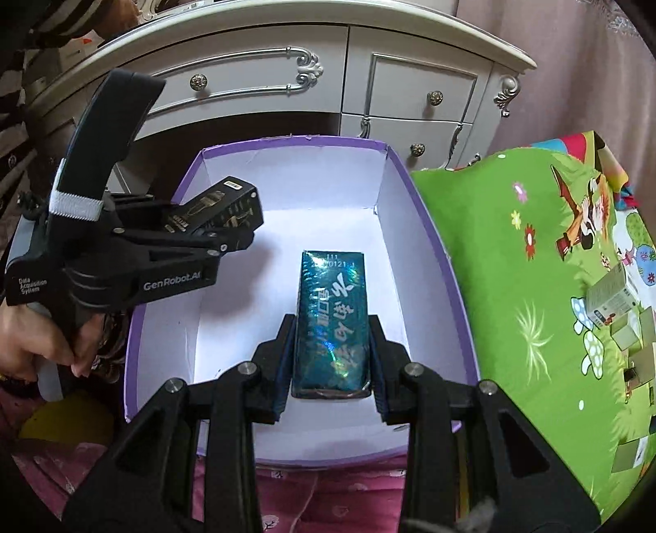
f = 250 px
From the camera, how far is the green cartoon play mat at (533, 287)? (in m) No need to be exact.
Its depth is about 0.17 m.

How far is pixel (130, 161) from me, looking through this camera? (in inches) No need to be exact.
About 14 in.

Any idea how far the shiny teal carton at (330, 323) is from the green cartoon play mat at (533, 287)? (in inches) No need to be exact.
Straight line: 8 in.

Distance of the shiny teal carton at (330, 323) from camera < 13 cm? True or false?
True.

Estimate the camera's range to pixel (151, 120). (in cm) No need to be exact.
It's roughly 30 cm from the lens.

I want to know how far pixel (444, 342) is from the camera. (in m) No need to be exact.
0.18 m, roughly.

